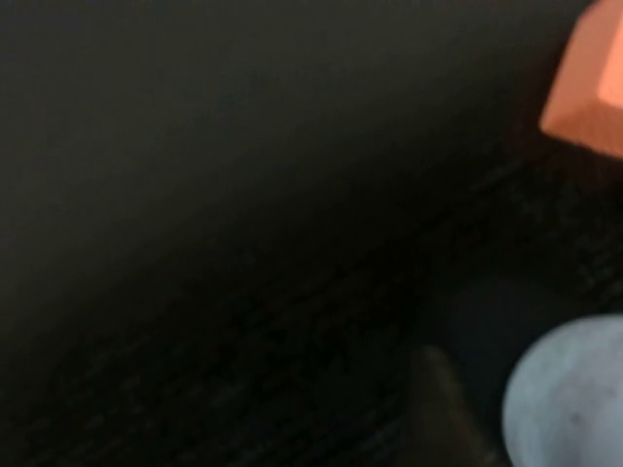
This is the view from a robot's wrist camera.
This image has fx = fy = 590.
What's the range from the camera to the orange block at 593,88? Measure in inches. 6.3 inches
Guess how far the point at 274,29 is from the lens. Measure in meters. 0.196 meters
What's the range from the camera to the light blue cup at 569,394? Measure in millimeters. 175 millimeters
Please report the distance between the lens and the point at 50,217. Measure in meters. 0.190 meters
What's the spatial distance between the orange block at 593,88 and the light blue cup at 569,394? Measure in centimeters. 8.7 centimeters
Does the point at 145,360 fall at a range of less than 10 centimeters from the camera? Nope
